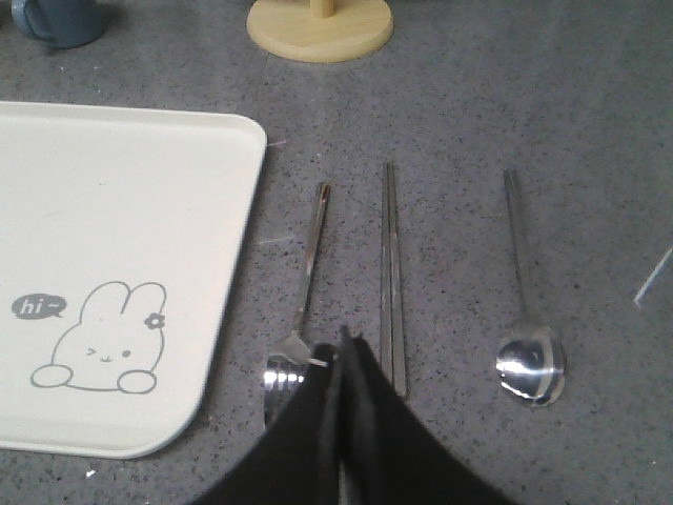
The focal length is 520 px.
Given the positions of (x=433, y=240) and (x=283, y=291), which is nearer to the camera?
(x=283, y=291)

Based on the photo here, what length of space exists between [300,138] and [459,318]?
195mm

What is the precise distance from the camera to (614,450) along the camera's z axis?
258 mm

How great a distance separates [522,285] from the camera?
0.321 m

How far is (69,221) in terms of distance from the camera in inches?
13.92

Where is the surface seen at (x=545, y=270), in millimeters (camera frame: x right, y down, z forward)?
(134, 19, 330)

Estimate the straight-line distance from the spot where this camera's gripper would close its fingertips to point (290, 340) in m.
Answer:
0.183

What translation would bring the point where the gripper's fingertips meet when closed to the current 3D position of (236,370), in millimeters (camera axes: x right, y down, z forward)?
(-56, 40, 168)

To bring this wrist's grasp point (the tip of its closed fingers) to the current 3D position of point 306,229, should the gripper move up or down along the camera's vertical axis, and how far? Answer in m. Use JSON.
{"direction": "up", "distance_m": 0.039}

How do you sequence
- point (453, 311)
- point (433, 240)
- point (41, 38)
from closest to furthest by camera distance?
1. point (453, 311)
2. point (433, 240)
3. point (41, 38)

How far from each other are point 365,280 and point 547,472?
0.140m

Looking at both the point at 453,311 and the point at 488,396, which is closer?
the point at 488,396

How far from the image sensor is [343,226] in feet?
1.160

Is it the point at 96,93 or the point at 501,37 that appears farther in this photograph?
the point at 501,37

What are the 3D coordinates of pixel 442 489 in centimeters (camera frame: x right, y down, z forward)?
(1.3, 3.0, 6.2)

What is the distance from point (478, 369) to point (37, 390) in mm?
236

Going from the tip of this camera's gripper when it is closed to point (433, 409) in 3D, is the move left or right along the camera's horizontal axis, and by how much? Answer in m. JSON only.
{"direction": "right", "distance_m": 0.049}

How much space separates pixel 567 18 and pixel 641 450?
0.450 meters

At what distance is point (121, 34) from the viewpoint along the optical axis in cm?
51.8

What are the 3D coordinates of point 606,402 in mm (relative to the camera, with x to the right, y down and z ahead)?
(143, 85, 274)

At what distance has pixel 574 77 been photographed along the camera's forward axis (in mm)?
472

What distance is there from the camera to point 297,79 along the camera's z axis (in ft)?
1.538

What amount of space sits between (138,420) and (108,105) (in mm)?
285

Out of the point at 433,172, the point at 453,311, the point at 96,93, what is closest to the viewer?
the point at 453,311

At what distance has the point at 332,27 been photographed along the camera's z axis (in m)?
0.507

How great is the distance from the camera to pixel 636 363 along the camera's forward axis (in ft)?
0.947

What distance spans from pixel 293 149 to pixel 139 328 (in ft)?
0.592
